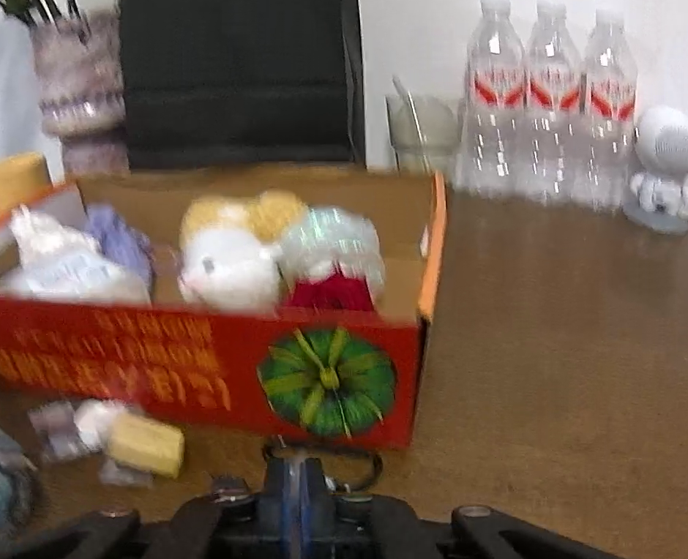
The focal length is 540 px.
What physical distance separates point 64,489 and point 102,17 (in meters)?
0.55

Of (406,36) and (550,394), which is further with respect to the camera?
(406,36)

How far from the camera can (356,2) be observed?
54.7 centimetres

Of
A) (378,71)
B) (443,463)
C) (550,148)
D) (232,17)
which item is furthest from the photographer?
(378,71)

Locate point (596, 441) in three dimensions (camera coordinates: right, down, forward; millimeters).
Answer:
(129, 78, 246)

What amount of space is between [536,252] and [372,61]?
0.30 m

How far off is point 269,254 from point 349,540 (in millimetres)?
266

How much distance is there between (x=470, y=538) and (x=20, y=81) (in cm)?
88.6

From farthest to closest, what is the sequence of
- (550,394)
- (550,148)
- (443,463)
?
(550,148)
(550,394)
(443,463)

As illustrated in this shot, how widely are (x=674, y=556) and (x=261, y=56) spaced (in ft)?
1.74

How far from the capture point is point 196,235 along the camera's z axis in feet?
1.19

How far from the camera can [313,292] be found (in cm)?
31.8

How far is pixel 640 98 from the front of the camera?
548mm

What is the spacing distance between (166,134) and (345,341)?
17.48 inches

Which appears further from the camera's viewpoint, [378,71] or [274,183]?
[378,71]

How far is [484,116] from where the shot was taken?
21.97 inches

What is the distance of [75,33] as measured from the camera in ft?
1.75

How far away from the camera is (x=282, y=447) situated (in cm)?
24.3

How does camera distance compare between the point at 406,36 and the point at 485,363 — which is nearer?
the point at 485,363

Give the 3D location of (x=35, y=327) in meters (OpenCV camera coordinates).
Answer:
(-0.158, 0.022, 0.247)

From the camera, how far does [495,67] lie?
532 mm

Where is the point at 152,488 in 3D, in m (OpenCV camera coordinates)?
(-0.085, 0.093, 0.220)

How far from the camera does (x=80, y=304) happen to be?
0.766 ft
